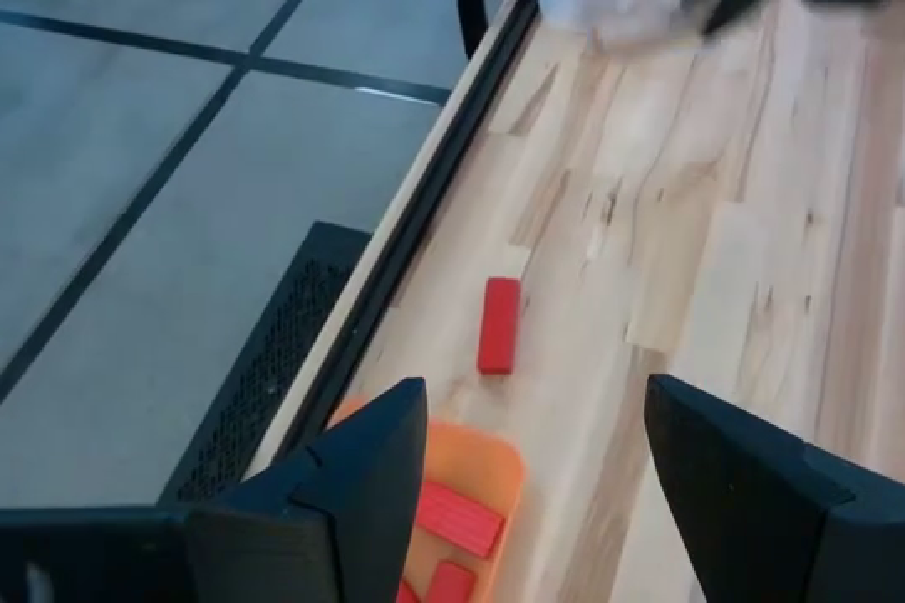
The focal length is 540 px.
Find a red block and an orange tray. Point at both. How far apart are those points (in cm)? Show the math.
Red block: at (503, 287), depth ≈ 42.8 cm
Orange tray: at (473, 463), depth ≈ 37.5 cm
Gap in the image plane ≈ 12.5 cm
Depth gap = 42.8 − 37.5 = 5.3 cm
Total distance = √(gap in the image plane² + depth gap²) = √(12.5² + 5.3²) = 13.6 cm
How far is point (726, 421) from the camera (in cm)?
8.2
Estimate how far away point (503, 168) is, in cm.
50.3
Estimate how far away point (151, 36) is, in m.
2.199
